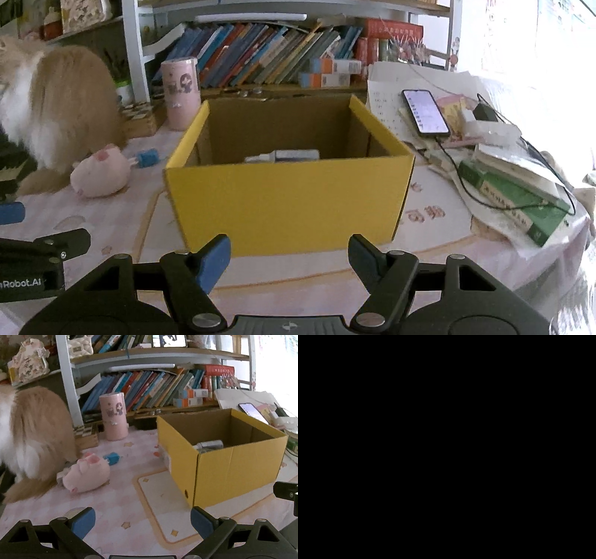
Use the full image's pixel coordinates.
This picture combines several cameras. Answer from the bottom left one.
Give your best guess for how wide the pink pig toy @ (84, 473) is. Answer in cm.
Answer:
7.3 cm or so.
distance camera the desk @ (120, 515)
Answer in cm.
Answer:
About 30.4 cm.
